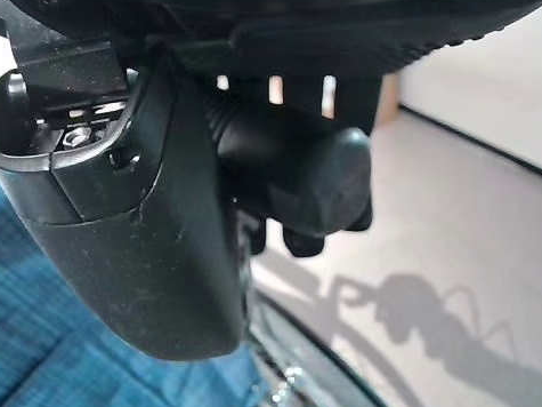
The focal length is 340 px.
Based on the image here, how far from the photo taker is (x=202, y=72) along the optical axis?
0.232 ft

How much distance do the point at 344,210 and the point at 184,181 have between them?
1.66 inches

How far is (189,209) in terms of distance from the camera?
0.066 m

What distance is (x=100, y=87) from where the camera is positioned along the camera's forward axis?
0.055 meters

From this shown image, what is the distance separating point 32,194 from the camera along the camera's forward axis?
5.5 centimetres

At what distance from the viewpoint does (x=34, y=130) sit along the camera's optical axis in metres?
0.058

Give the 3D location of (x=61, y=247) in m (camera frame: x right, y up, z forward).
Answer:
(-0.038, -0.008, 0.061)

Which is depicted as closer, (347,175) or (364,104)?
(347,175)

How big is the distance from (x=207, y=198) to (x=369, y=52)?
0.138 ft

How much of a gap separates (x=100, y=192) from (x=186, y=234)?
0.018 m

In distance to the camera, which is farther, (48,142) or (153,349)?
(153,349)

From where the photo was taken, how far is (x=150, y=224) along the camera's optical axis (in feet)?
0.201

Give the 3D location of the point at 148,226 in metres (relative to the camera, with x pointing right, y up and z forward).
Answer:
(-0.022, -0.004, 0.061)

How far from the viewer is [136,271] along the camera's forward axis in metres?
0.066

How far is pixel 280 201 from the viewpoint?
3.25 inches

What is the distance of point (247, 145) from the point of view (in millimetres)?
84

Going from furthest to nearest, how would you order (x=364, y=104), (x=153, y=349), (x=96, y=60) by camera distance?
1. (x=364, y=104)
2. (x=153, y=349)
3. (x=96, y=60)

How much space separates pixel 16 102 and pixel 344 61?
0.199ft

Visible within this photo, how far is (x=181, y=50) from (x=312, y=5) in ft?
0.089

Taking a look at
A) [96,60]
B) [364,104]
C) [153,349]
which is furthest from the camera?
[364,104]

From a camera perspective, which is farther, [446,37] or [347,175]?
[347,175]

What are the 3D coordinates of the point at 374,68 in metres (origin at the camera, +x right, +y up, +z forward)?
(0.021, 0.028, 0.070)
